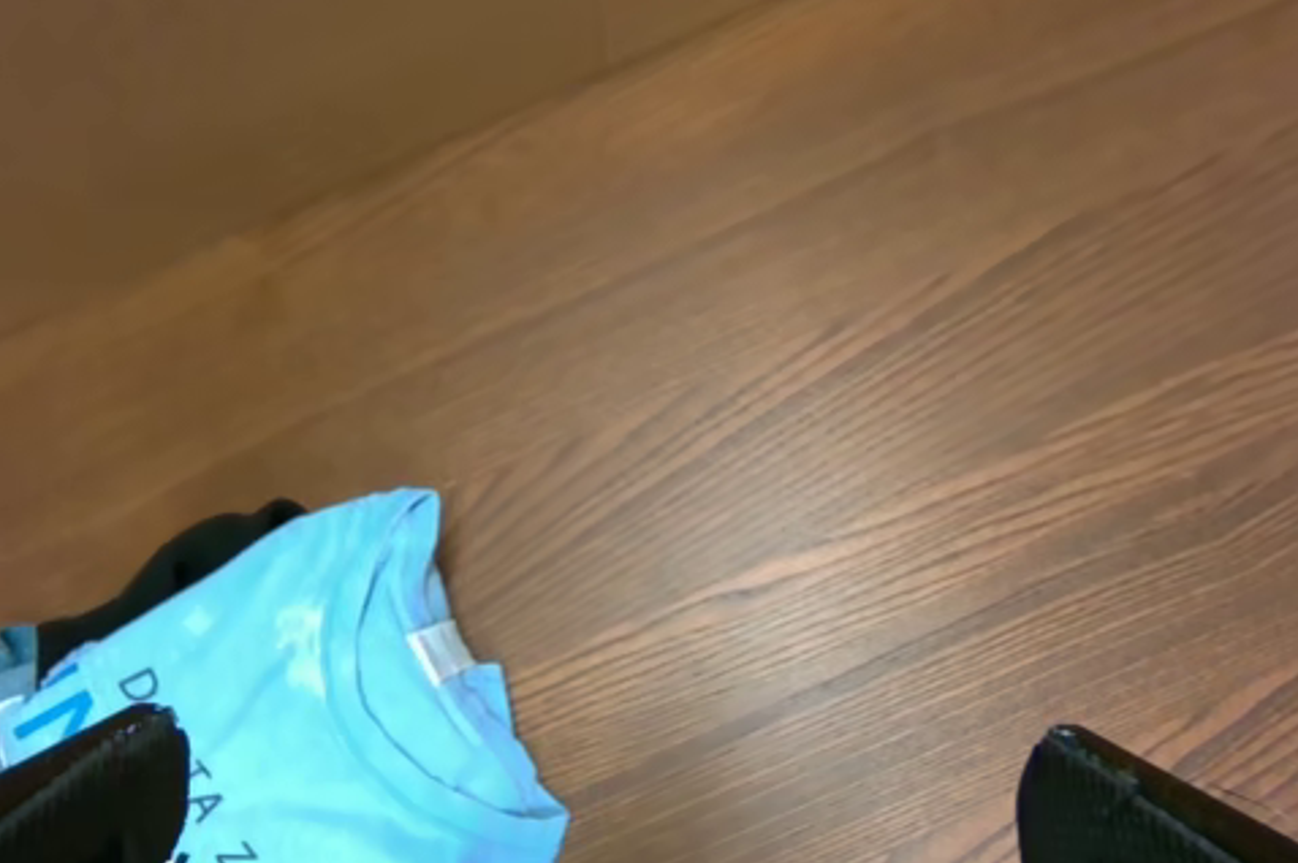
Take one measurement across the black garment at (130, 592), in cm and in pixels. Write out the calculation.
Actual size: about 15.4 cm
Opposite edges: (35, 652), (279, 500)
Size in pixels = sqrt((279 - 35)^2 + (652 - 500)^2) = 287 px
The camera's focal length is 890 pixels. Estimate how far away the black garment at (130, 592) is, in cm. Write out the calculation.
Depth = focal length * actual size / size in pixels = 890 * 15.4 / 287 = 47.8 cm
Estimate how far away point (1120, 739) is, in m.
0.46
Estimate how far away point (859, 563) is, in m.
0.51
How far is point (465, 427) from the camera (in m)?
0.56
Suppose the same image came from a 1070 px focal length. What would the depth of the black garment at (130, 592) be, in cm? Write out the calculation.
Depth = focal length * actual size / size in pixels = 1070 * 15.4 / 287 = 57.4 cm
